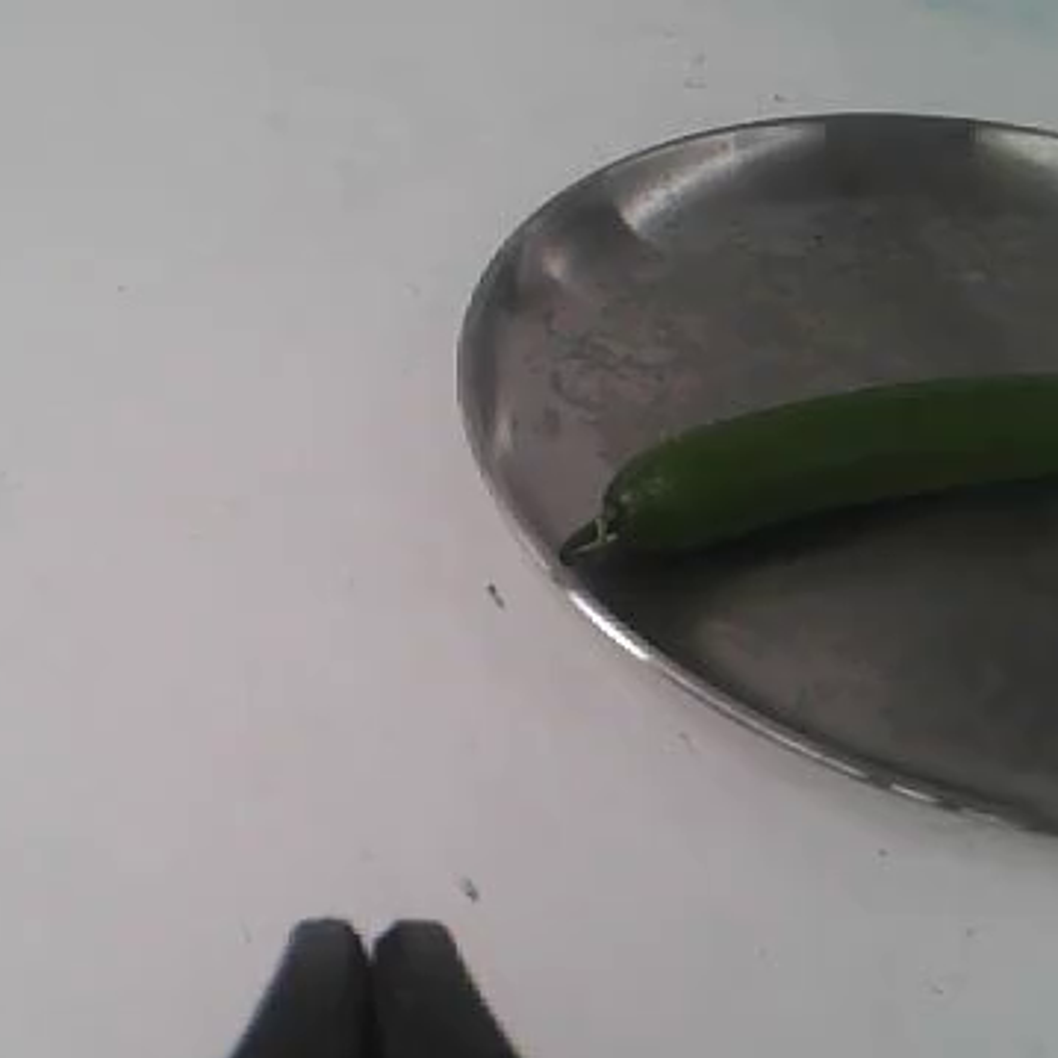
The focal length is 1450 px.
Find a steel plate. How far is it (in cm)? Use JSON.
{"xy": [823, 210], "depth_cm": 36.6}
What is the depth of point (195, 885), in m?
0.218
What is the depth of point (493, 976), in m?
0.209
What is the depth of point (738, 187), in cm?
36.2
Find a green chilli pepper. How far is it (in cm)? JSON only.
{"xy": [885, 461], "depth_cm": 27.0}
